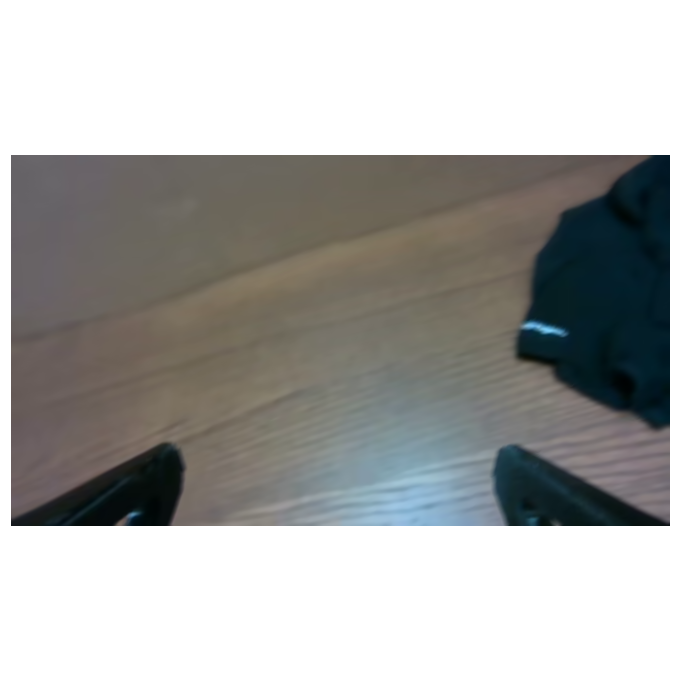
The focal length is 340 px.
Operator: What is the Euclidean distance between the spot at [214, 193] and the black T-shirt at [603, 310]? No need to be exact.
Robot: Around 0.49 m.
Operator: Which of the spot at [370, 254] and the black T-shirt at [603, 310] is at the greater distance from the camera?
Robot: The spot at [370, 254].
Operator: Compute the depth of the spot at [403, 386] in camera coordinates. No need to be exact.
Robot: Around 0.36 m.
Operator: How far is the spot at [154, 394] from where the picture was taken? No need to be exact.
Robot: Around 0.44 m.
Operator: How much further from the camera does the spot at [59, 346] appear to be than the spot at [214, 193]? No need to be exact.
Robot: Around 0.11 m.
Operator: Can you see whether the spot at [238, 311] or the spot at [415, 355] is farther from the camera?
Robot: The spot at [238, 311].
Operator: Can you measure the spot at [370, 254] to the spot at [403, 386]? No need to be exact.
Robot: Around 0.23 m.
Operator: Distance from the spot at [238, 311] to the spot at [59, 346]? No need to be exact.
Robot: Around 0.33 m.
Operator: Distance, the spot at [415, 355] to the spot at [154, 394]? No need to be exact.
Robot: Around 0.34 m.
